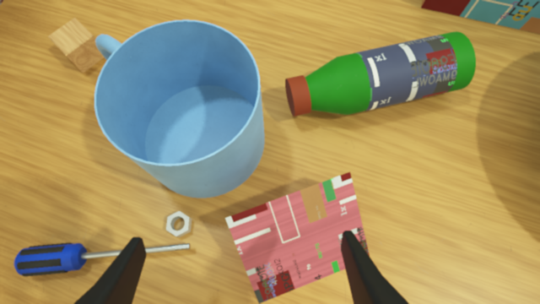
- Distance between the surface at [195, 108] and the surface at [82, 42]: 0.109 meters
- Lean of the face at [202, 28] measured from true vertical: 0 deg
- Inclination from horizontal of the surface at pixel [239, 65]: 90 deg
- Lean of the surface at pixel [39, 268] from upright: 40 deg
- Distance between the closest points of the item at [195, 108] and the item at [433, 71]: 0.024 meters
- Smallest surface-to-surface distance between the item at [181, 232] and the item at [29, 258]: 0.005 meters
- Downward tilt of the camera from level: 70 deg
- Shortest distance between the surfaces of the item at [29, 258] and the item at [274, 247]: 0.032 meters
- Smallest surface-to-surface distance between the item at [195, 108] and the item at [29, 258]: 0.035 meters
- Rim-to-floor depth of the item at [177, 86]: 0.078 meters
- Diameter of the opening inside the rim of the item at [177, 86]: 0.096 meters
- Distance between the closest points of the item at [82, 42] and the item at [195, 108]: 0.039 meters
